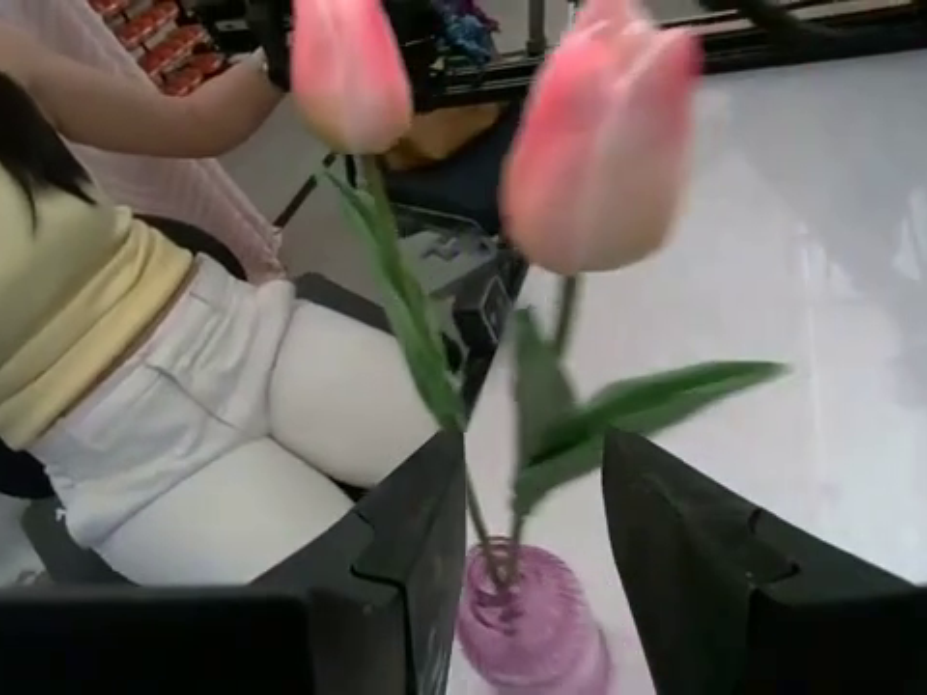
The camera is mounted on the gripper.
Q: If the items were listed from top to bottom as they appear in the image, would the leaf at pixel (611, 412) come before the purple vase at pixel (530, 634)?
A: yes
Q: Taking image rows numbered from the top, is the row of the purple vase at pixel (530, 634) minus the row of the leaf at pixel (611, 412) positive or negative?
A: positive
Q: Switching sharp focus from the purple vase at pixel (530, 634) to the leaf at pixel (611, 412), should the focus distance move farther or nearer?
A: nearer
